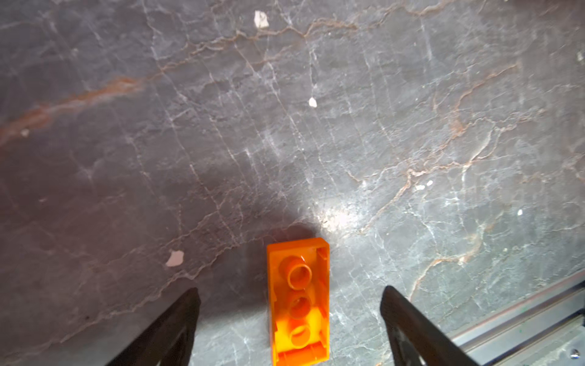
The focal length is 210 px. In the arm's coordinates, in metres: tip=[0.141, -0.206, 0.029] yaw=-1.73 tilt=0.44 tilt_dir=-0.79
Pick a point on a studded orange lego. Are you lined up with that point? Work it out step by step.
Studded orange lego: pixel (297, 260)
Spot straight below the gripper: (282, 284)
Gap right in the image ≈ 0.008 m
Gap up in the image ≈ 0.011 m
Image right, in the arm's axes = (cos(yaw), sin(yaw)) = (cos(-1.73), sin(-1.73)) = (-0.159, -0.987)
Image up, in the arm's axes = (-sin(yaw), cos(yaw)) = (0.987, -0.159)
Move = gap right × image right + gap up × image up = 0.008 × (-0.159, -0.987) + 0.011 × (0.987, -0.159) = (0.010, -0.010) m
Target = tip + move = (0.141, -0.206) + (0.010, -0.010) = (0.151, -0.216) m
Length of the move = √(0.010² + (-0.010)²) = 0.014 m
Lined up (within 0.02 m)? 0.014 < 0.02, so yes
